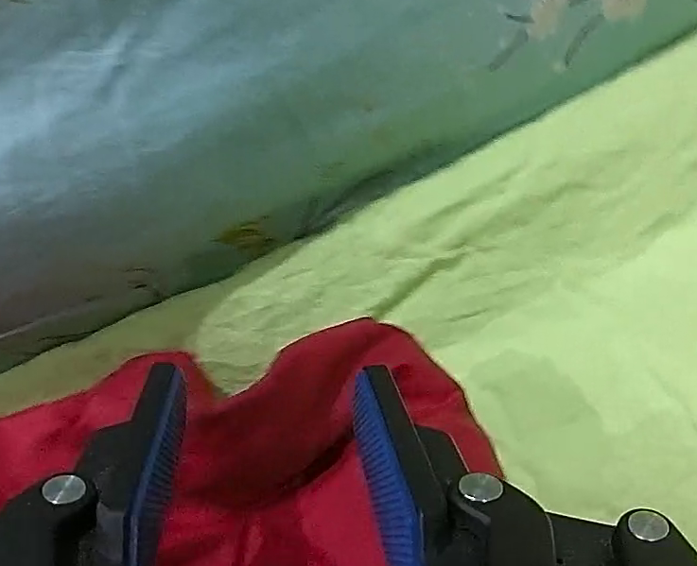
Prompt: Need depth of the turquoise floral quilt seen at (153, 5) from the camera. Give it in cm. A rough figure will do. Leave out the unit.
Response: 18

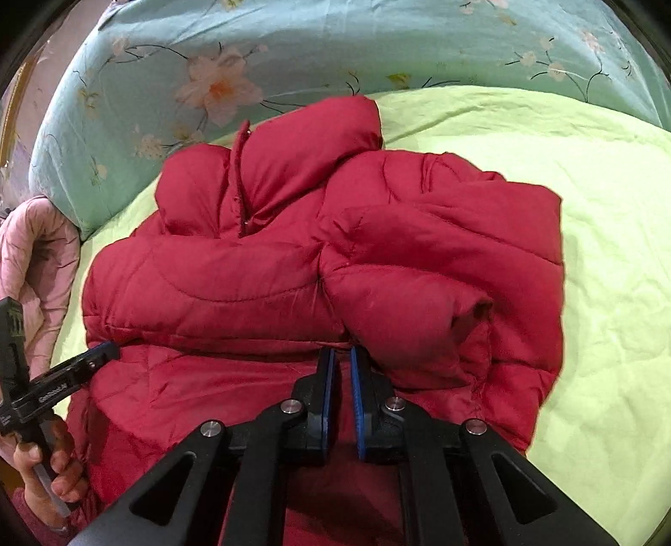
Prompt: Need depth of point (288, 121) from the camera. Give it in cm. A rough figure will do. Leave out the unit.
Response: 20

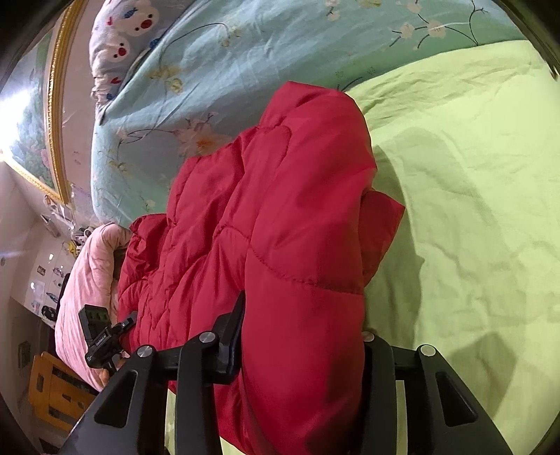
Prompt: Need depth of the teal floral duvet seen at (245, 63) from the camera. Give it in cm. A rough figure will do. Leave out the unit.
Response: 20

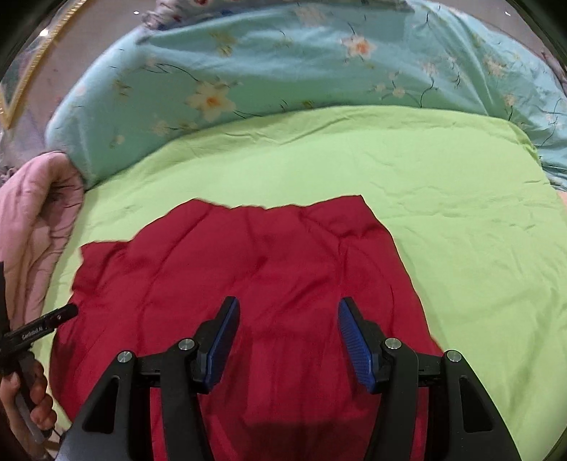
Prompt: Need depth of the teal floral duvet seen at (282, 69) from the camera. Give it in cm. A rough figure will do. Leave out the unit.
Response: 35

